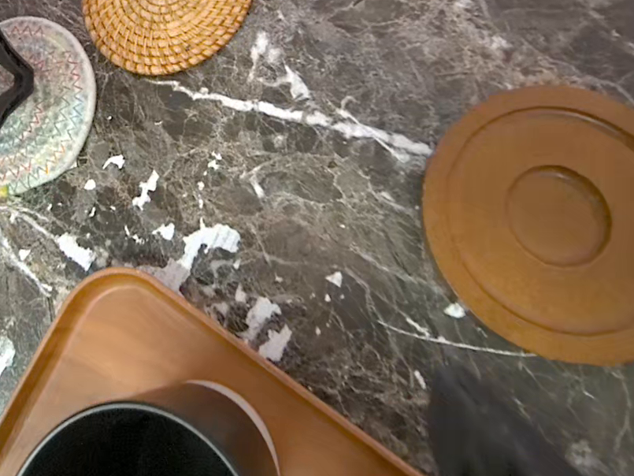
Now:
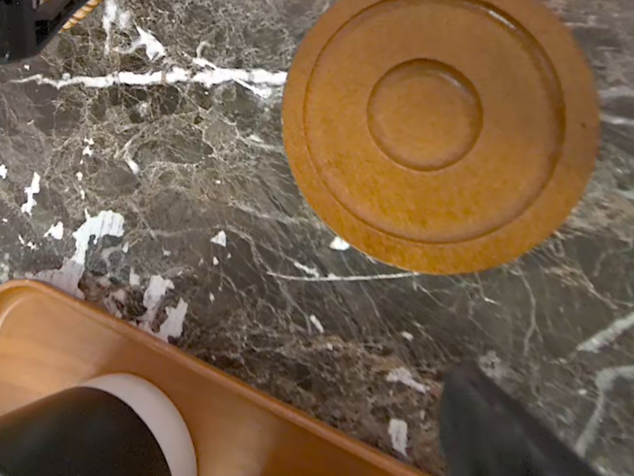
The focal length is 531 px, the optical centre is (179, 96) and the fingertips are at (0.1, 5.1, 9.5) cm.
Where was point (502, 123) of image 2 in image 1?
[628, 242]
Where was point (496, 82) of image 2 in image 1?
[628, 205]
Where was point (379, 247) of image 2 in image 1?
[500, 321]
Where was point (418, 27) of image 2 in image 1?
[564, 139]
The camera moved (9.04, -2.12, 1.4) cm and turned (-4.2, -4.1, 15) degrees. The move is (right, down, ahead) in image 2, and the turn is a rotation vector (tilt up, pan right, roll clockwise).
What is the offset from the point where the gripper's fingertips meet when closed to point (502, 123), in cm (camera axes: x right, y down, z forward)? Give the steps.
Match in image 1: (628, 242)
Lens distortion: small
Without the rotation = (628, 242) rotated by (4.2, 4.1, -15) degrees = (712, 77)
Disparity in x = 712 − 502 = 210 px
Pixels from centre = 712 − 179 = 533 px
Depth = (focal length × move right − pixels from centre × move ahead) ÷ disparity = (531 × 9.04 − 533 × 1.4) ÷ 210 = (4800.24 − 746.2) ÷ 210 = 4054.04 ÷ 210 = 19.3 cm
Right of the camera = (x − centre x) × depth ÷ focal length = (502 − 179) × 19.3 ÷ 531 = 11.7 cm
Down from the camera = (y − centre y) × depth ÷ focal length = (123 − 96) × 19.3 ÷ 531 = 1.0 cm
Offset = (right, down, depth) − fingertips = (11.7, 1.0, 19.3) − (0.1, 5.1, 9.5) = (11.6, -4.1, 9.8) cm
Would the fingertips close on that exact spot? no
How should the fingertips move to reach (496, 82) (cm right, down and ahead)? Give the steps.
Match in image 1: (628, 205)
Lens distortion: small
Without the rotation = (628, 205) rotated by (4.2, 4.1, -15) degrees = (704, 39)
Disparity in x = 704 − 496 = 208 px
Pixels from centre = 704 − 179 = 525 px
Depth = (focal length × move right − pixels from centre × move ahead) ÷ disparity = (531 × 9.04 − 525 × 1.4) ÷ 208 = (4800.24 − 735) ÷ 208 = 4065.24 ÷ 208 = 19.5 cm
Right of the camera = (x − centre x) × depth ÷ focal length = (496 − 179) × 19.5 ÷ 531 = 11.6 cm
Down from the camera = (y − centre y) × depth ÷ focal length = (82 − 96) × 19.5 ÷ 531 = -0.5 cm
Offset = (right, down, depth) − fingertips = (11.6, -0.5, 19.5) − (0.1, 5.1, 9.5) = (11.5, -5.6, 10.0) cm
Would the fingertips close on that exact spot? no
